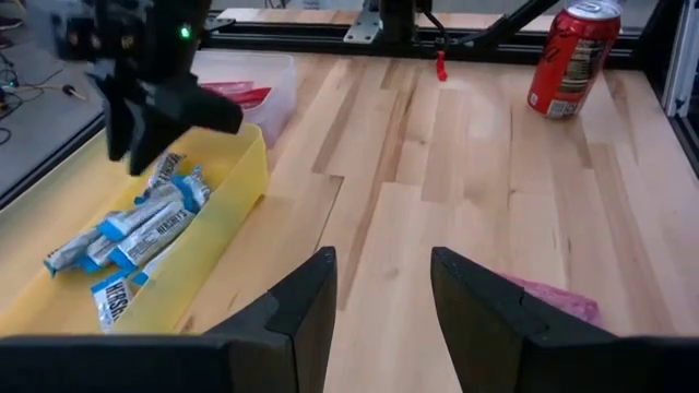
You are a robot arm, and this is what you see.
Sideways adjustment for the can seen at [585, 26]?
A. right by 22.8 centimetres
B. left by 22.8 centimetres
A. right by 22.8 centimetres
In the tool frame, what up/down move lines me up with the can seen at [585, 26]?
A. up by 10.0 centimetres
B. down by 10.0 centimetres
A. up by 10.0 centimetres
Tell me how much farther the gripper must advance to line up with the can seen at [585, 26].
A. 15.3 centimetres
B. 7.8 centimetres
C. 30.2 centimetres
C. 30.2 centimetres
